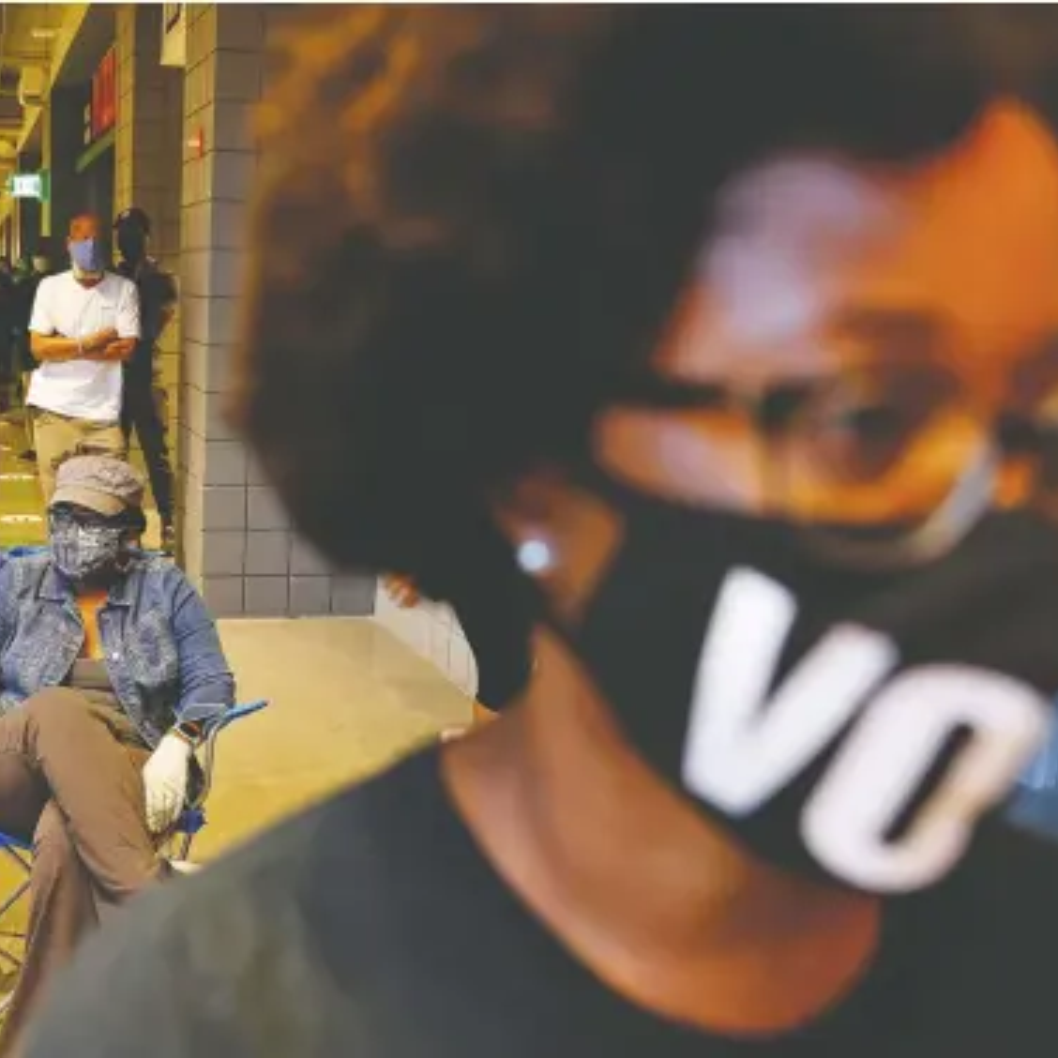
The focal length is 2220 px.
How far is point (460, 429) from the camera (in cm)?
219.2
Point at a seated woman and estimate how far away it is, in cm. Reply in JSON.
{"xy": [80, 704], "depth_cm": 423.3}
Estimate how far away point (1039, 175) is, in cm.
213.6
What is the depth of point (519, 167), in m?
2.15
